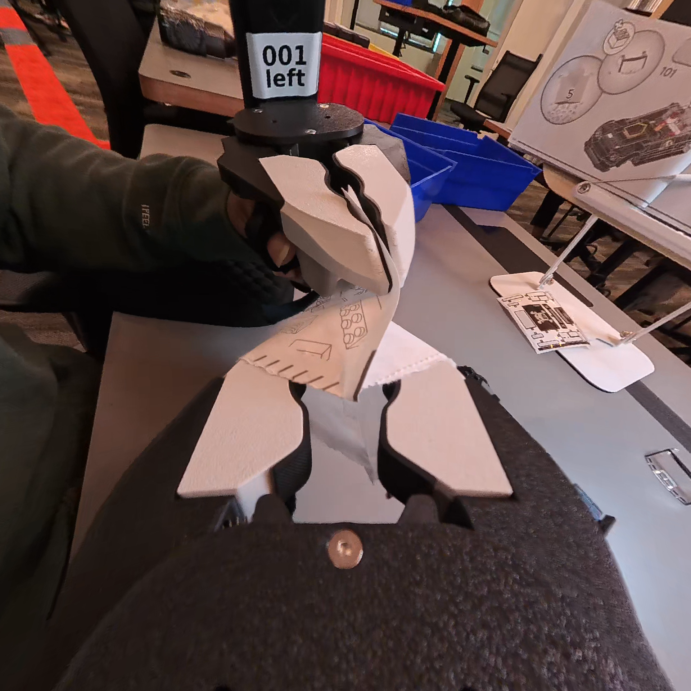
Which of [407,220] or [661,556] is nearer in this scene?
[407,220]

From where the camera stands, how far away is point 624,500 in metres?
0.26

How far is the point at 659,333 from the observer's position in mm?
2043

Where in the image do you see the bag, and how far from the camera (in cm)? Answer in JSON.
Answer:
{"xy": [329, 336], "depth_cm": 10.9}

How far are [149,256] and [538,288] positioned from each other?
1.763 feet

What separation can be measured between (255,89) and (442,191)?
1.783 ft

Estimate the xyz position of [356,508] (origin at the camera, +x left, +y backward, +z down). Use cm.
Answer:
(-0.8, -20.4, 11.5)

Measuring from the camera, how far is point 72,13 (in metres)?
0.59

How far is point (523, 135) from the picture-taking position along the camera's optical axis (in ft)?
1.20

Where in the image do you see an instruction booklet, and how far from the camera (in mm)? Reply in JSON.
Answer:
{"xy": [617, 93], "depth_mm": 304}

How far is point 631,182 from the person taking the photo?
12.14 inches

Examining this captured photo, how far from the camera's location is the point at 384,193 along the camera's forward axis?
124mm

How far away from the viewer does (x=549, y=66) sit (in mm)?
3965

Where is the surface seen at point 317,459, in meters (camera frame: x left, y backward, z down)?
(0.021, -0.219, 0.086)

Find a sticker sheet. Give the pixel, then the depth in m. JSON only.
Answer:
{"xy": [542, 321], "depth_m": 0.404}

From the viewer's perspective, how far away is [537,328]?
0.40m

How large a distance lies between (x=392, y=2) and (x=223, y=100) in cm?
353.2

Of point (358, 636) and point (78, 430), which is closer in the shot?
point (358, 636)

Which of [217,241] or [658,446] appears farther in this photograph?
[658,446]

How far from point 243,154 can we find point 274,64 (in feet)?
0.20
